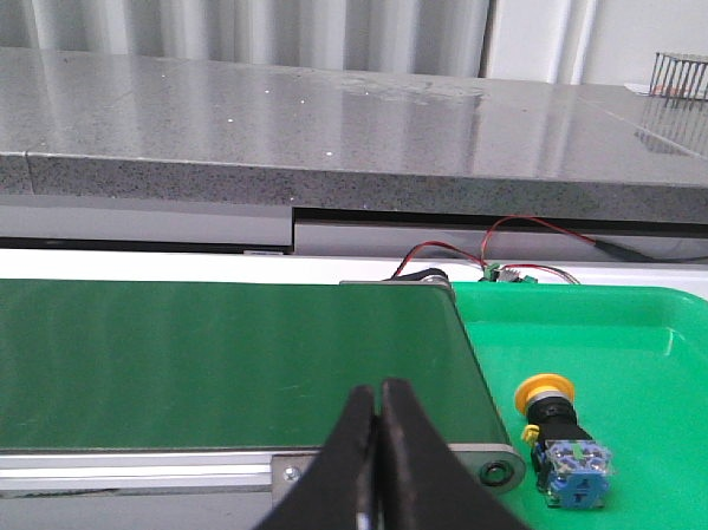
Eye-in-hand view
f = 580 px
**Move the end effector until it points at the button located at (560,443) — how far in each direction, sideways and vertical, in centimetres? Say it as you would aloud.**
Right by ten centimetres and down by thirteen centimetres

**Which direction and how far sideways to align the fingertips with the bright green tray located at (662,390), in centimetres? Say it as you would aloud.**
Right by twenty centimetres

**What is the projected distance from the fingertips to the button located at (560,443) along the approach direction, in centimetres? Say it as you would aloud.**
Seventeen centimetres

